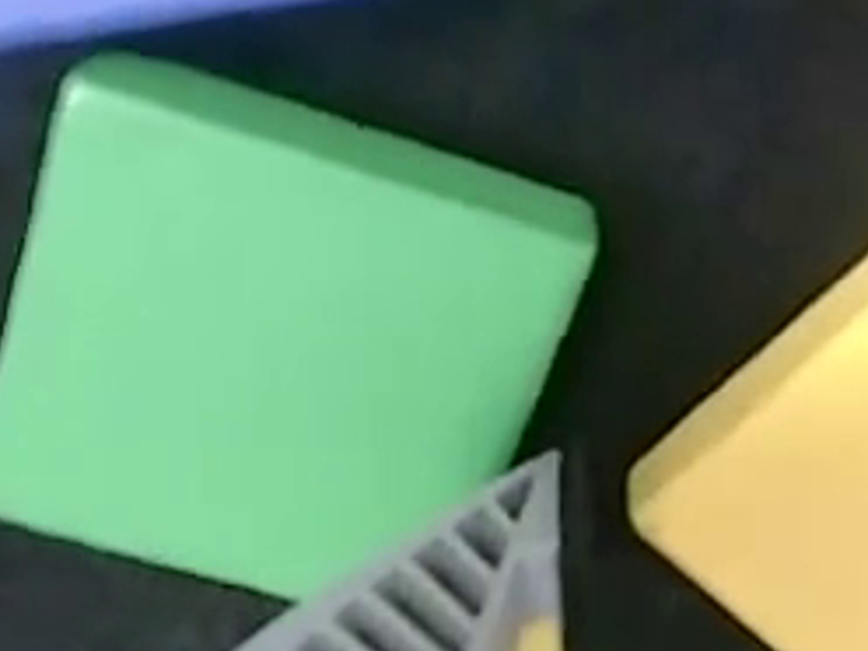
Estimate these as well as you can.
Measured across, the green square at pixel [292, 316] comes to 0.036 meters.
